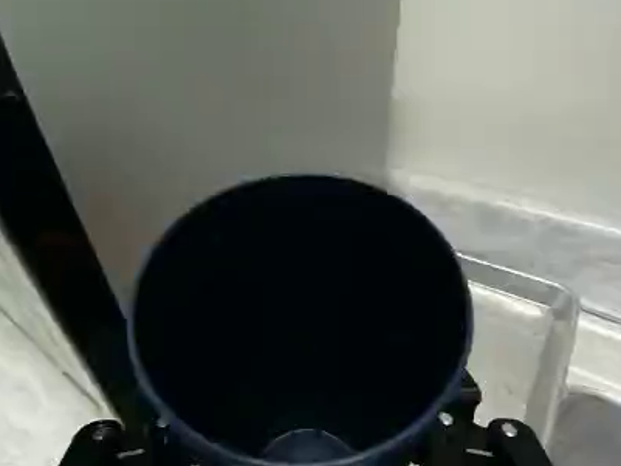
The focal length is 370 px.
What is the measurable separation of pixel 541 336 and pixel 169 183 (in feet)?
1.25

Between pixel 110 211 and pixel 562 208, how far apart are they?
1.464 ft

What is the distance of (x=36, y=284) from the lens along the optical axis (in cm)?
16.7

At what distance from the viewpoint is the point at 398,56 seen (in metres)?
0.46

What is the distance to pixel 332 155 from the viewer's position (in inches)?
13.72

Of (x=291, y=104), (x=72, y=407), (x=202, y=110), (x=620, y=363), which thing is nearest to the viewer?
(x=202, y=110)

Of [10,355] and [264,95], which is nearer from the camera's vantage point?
[264,95]

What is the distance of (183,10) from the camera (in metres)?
0.19

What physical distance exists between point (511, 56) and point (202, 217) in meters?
0.40

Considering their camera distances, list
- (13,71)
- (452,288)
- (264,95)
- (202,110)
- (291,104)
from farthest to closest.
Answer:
(291,104), (264,95), (202,110), (13,71), (452,288)

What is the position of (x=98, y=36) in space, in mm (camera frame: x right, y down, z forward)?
(-89, -82, 158)

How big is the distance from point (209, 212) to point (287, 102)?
176 millimetres

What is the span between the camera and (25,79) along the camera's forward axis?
0.14 m

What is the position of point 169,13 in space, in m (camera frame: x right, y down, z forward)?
(-0.067, -0.104, 0.182)

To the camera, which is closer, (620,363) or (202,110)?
(202,110)

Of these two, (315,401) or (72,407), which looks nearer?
(315,401)

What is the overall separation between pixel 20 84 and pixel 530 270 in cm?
48.9

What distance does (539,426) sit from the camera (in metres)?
0.28

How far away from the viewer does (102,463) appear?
10.4cm

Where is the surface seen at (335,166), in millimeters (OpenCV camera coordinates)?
(24, -62, 360)

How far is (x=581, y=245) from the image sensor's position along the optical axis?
0.40 meters

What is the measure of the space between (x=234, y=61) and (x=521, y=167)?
354 mm

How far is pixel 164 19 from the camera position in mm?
181
